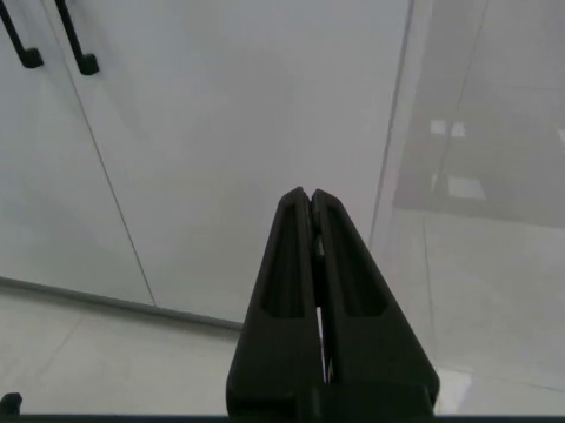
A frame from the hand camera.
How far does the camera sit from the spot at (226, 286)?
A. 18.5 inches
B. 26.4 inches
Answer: B. 26.4 inches
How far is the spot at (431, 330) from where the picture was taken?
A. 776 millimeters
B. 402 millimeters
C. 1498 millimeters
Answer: A. 776 millimeters
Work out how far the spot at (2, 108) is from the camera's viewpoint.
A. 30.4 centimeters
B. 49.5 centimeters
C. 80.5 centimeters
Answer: B. 49.5 centimeters
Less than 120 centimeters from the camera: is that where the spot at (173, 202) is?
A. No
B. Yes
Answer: B. Yes
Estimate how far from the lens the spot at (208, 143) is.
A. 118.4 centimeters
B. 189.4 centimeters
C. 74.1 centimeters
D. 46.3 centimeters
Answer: D. 46.3 centimeters
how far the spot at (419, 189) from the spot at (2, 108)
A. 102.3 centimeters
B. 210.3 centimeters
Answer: A. 102.3 centimeters
